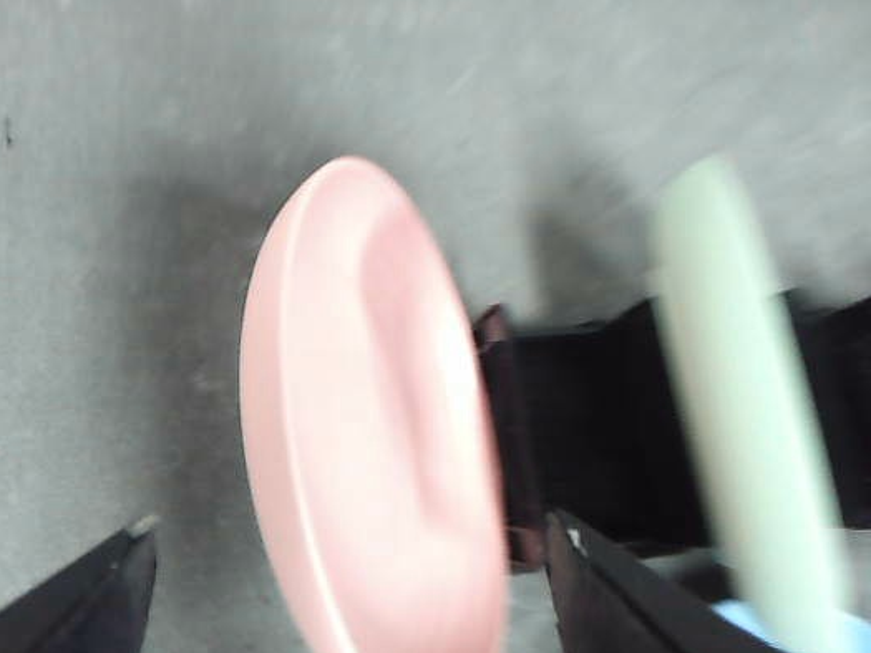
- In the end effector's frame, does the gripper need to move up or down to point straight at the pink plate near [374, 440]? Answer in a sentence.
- Shift down.
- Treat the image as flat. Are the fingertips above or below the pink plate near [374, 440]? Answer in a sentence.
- The fingertips appear below the pink plate near [374, 440] in the image.
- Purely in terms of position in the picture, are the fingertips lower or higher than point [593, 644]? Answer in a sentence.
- In the picture, the fingertips appear higher than point [593, 644].
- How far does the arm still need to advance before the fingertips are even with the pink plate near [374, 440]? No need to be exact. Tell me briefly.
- 16 cm forward.
